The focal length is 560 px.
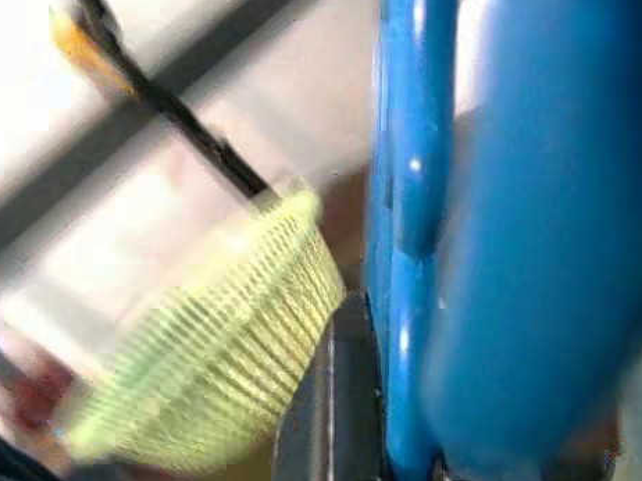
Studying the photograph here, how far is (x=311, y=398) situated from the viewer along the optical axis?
75 millimetres

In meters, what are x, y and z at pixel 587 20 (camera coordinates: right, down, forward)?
(0.019, -0.016, 0.040)

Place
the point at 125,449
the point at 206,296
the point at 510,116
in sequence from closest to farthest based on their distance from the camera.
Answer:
the point at 510,116
the point at 125,449
the point at 206,296

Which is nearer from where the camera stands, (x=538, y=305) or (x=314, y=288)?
(x=538, y=305)

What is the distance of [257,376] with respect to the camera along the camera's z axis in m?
0.412

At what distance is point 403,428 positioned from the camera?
0.208ft

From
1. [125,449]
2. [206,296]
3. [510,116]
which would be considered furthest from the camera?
[206,296]

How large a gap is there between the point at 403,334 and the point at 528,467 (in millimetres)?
20

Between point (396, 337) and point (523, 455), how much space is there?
0.71 inches

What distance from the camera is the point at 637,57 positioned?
0.040 metres

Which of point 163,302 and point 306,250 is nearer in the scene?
point 306,250

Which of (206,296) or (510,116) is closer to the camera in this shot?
(510,116)

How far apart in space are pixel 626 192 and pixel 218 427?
404mm

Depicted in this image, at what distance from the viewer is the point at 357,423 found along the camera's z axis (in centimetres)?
6.8

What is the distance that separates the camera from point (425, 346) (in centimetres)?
6.2

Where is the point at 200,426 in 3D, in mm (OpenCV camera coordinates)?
(-85, 131, 402)

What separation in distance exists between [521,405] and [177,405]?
359 mm

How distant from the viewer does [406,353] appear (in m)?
0.062

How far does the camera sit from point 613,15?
0.129ft

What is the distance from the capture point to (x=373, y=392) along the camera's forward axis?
0.234ft

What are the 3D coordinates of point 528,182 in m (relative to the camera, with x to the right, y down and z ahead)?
(0.017, -0.005, 0.046)
